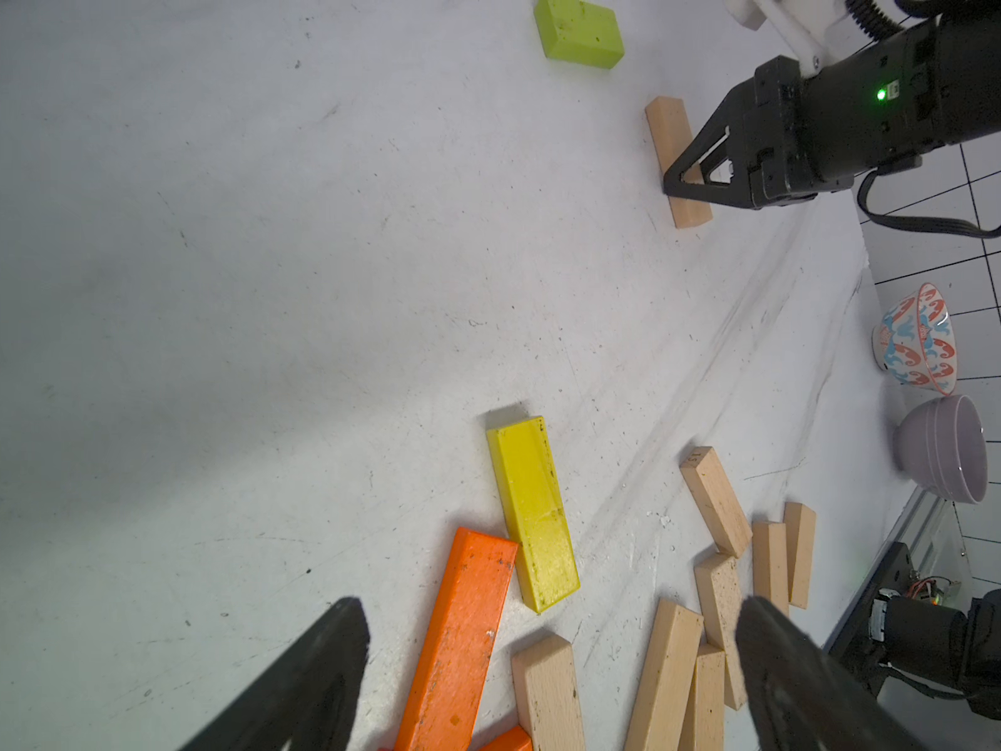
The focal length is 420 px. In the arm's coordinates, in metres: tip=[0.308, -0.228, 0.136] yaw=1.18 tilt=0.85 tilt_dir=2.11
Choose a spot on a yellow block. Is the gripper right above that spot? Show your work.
Yellow block: at (519, 447)
Going straight down, the gripper lands at: (397, 537)
Gap right in the picture ≈ 0.054 m
Gap up in the picture ≈ 0.039 m
Picture right, in the arm's axes = (cos(yaw), sin(yaw)) = (cos(1.18), sin(1.18)) = (0.381, 0.925)
Picture up, in the arm's axes = (-sin(yaw), cos(yaw)) = (-0.925, 0.381)
Move = gap right × picture right + gap up × picture up = 0.054 × (0.381, 0.925) + 0.039 × (-0.925, 0.381) = (-0.016, 0.065) m
Target = tip + move = (0.308, -0.228) + (-0.016, 0.065) = (0.292, -0.163) m
Distance to move = √((-0.016)² + 0.065²) = 0.067 m
Lined up (within 0.02 m)? 0.067 ≥ 0.02, so no
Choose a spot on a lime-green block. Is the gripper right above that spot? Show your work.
Lime-green block: at (578, 27)
Going straight down, the gripper lands at: (397, 537)
Gap right in the picture ≈ 0.088 m
Gap up in the picture ≈ 0.285 m
Picture right, in the arm's axes = (cos(yaw), sin(yaw)) = (cos(1.18), sin(1.18)) = (0.381, 0.925)
Picture up, in the arm's axes = (-sin(yaw), cos(yaw)) = (-0.925, 0.381)
Move = gap right × picture right + gap up × picture up = 0.088 × (0.381, 0.925) + 0.285 × (-0.925, 0.381) = (-0.230, 0.190) m
Target = tip + move = (0.308, -0.228) + (-0.230, 0.190) = (0.078, -0.038) m
Distance to move = √((-0.230)² + 0.190²) = 0.298 m
Lined up (within 0.02 m)? 0.298 ≥ 0.02, so no
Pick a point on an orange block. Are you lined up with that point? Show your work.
Orange block: at (461, 634)
Going straight down, the gripper lands at: (397, 537)
Gap right in the picture ≈ 0.026 m
Gap up in the picture ≈ -0.040 m
Picture right, in the arm's axes = (cos(yaw), sin(yaw)) = (cos(1.18), sin(1.18)) = (0.381, 0.925)
Picture up, in the arm's axes = (-sin(yaw), cos(yaw)) = (-0.925, 0.381)
Move = gap right × picture right + gap up × picture up = 0.026 × (0.381, 0.925) + (-0.040) × (-0.925, 0.381) = (0.047, 0.009) m
Target = tip + move = (0.308, -0.228) + (0.047, 0.009) = (0.355, -0.219) m
Distance to move = √(0.047² + 0.009²) = 0.048 m
Lined up (within 0.02 m)? 0.048 ≥ 0.02, so no
